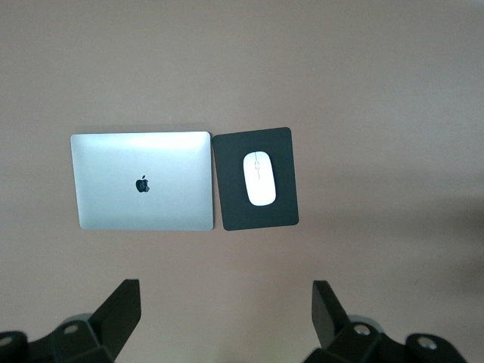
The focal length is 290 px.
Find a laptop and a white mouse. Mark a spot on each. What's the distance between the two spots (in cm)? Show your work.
Laptop: pixel (147, 181), depth ~ 62.8 cm
White mouse: pixel (258, 166), depth ~ 60.1 cm
Gap in the image plane ~ 23.9 cm
Depth gap = 62.8 - 60.1 = 2.7 cm
Straight-line distance = sqrt(gap in the image plane**2 + depth gap**2) = sqrt(23.9**2 + 2.7**2) = 24.1 cm
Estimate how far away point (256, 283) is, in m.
0.659
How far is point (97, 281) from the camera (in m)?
0.681
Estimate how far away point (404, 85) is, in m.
0.578
